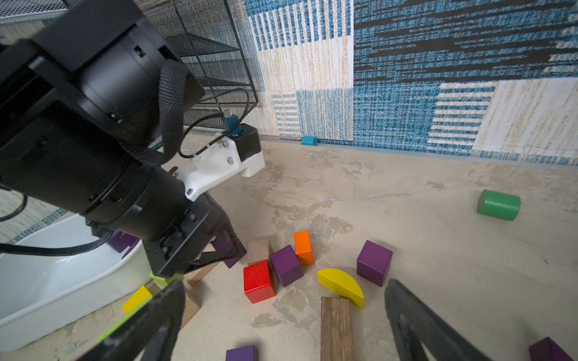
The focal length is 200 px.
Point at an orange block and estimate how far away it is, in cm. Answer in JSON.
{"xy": [303, 252], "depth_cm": 25.0}
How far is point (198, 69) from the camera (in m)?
0.561
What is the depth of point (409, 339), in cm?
8.3
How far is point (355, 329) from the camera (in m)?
0.207
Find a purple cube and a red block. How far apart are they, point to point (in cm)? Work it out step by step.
Purple cube: pixel (374, 260), depth ≈ 22.3 cm
Red block: pixel (259, 283), depth ≈ 23.3 cm
Difference in the image plane ≈ 13.0 cm
Depth difference = 23.3 - 22.3 = 1.0 cm
Distance = √(difference in the image plane² + depth difference²) = √(13.0² + 1.0²) = 13.0 cm
